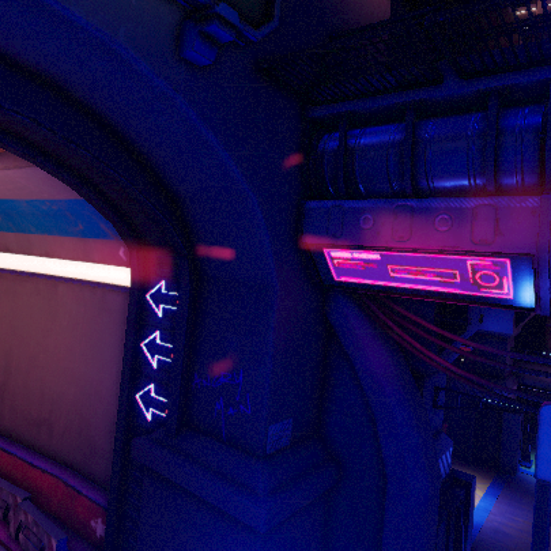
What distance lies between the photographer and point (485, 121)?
26.6ft

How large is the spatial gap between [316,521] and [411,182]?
8.48 meters

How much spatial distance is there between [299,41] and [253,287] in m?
5.75

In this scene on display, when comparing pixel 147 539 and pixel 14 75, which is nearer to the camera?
pixel 14 75

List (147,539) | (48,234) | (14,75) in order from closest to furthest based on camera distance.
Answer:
(14,75), (147,539), (48,234)

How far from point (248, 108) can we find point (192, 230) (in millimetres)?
3516

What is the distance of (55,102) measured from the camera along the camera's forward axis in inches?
312

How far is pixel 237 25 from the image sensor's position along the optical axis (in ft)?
22.3

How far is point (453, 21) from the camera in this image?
2335cm

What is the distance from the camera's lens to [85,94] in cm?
780

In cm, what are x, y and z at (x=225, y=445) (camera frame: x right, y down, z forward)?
(-121, 398, 1051)

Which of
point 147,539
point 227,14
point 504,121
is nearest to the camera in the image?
point 227,14

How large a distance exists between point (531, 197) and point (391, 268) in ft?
9.71

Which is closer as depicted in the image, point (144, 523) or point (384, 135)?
point (384, 135)

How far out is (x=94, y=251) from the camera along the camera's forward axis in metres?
14.1

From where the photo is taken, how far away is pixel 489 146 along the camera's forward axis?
25.7ft

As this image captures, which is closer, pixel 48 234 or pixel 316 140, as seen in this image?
pixel 316 140

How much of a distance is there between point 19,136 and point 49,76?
8.05 feet

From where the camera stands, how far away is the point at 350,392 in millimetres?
11392

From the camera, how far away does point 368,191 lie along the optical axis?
983 cm

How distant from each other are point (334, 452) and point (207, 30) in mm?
10116

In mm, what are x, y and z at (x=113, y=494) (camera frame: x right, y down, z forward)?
(-4607, 6157, 12598)

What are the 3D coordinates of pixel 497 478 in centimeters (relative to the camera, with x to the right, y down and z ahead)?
(1012, 921, 2092)
